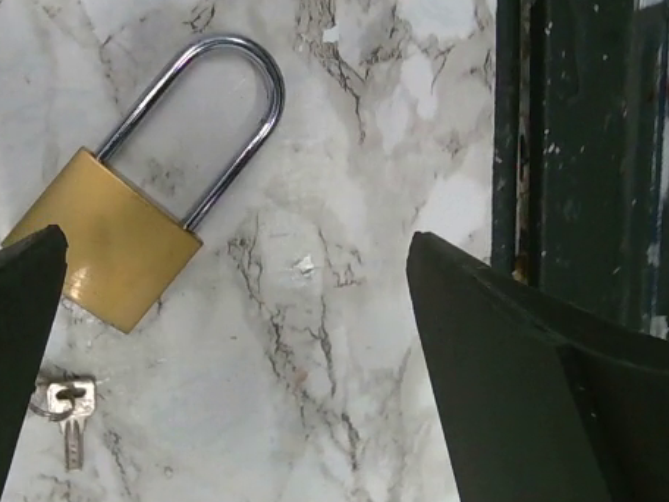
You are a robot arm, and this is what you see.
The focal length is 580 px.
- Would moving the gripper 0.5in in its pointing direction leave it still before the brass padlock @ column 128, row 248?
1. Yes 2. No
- 1.
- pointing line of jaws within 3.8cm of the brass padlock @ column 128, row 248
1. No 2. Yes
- 1.
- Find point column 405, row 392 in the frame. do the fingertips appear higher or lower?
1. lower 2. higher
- 2.
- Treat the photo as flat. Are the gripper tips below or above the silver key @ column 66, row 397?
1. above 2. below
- 1.
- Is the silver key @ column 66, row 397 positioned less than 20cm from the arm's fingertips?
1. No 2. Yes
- 2.
